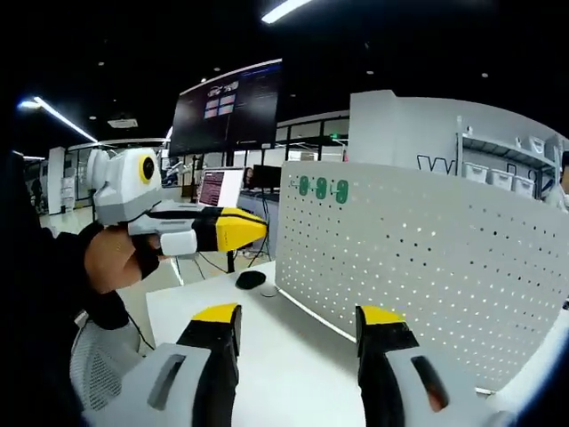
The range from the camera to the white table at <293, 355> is 0.307 m.
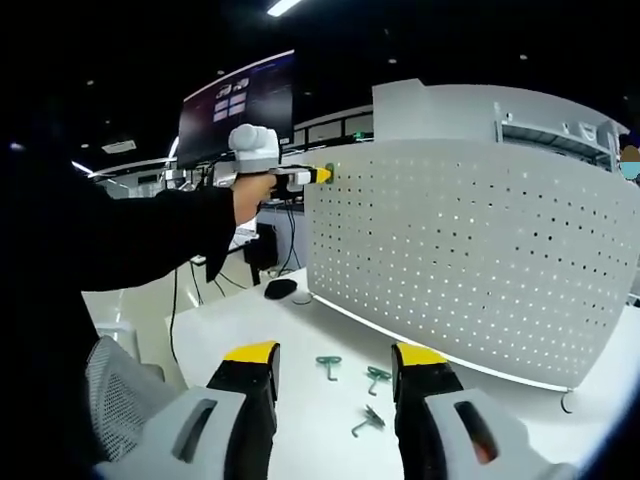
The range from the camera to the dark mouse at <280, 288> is 0.581 m.
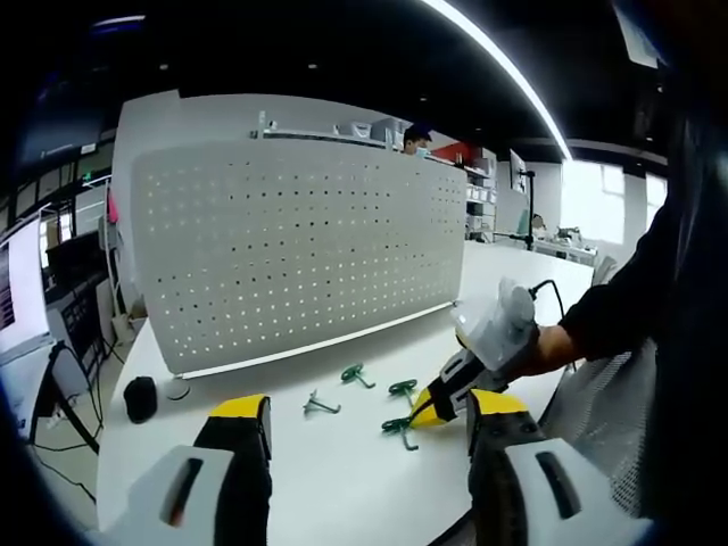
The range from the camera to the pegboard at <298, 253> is 0.378 m.
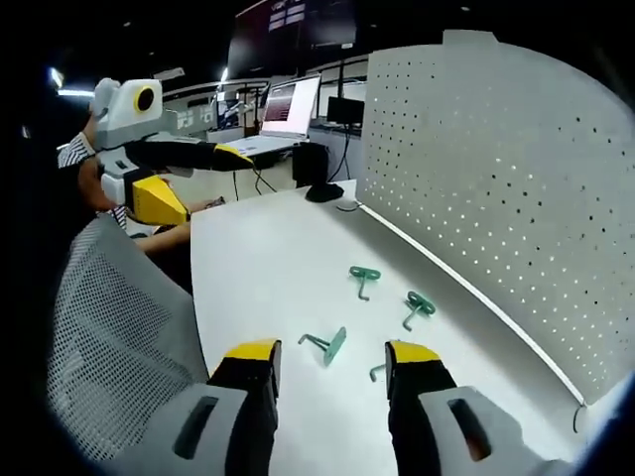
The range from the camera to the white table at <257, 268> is 0.305 m.
